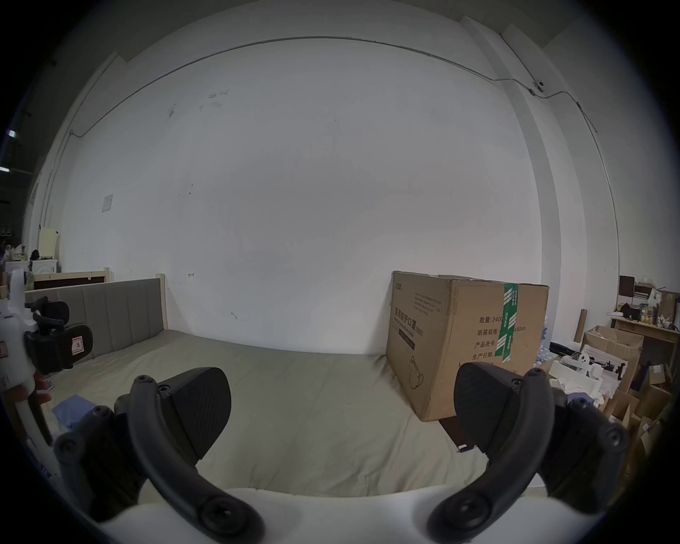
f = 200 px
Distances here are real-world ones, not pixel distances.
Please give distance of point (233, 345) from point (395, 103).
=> 1928 millimetres
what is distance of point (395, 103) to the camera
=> 1075 millimetres
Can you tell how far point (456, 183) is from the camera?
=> 1107 millimetres
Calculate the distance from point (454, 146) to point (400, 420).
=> 1616 millimetres
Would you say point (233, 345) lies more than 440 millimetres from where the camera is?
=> yep
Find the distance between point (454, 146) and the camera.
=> 1092 millimetres
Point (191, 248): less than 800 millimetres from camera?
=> nope
